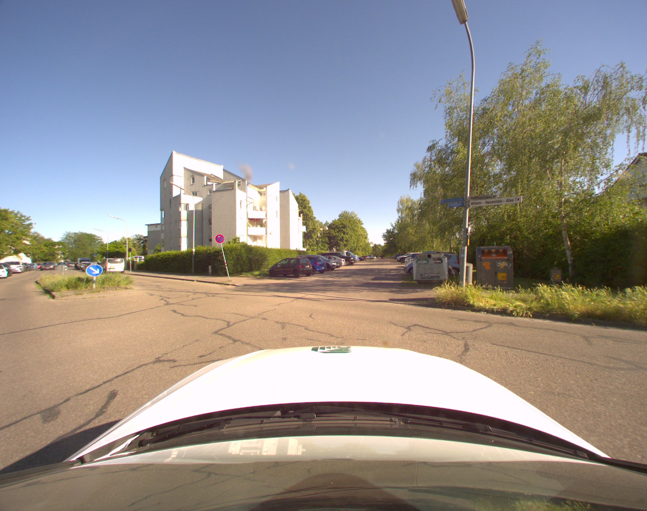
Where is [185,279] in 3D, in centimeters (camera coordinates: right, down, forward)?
(-1133, 203, 1929)

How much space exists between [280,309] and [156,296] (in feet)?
21.3

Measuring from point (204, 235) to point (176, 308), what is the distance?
37.4 m

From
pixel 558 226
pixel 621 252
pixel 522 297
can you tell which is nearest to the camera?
pixel 522 297

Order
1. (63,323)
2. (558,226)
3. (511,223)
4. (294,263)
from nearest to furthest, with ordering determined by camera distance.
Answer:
(63,323)
(558,226)
(511,223)
(294,263)

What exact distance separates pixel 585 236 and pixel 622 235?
2.28 meters

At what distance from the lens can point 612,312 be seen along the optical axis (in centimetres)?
560

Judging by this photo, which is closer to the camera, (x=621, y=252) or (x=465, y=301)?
(x=465, y=301)

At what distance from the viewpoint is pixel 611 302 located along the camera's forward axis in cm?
564

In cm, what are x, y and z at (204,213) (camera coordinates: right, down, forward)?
(-2106, -682, 4120)

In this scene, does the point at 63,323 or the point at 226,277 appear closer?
the point at 63,323

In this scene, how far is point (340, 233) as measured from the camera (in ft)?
246

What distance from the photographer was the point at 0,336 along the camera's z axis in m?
5.10

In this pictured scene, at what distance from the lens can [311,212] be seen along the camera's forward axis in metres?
73.8

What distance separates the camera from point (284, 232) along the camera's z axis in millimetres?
53112

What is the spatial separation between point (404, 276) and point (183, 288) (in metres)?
13.0

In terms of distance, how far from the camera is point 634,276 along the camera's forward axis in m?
9.65

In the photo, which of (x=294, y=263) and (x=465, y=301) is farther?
(x=294, y=263)

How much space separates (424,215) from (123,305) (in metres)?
30.7

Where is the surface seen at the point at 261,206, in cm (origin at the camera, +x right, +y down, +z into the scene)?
(-1181, -846, 4328)

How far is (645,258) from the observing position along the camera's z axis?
8.15 metres

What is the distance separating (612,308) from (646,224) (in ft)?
19.2

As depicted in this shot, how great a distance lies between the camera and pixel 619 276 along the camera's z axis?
29.8ft
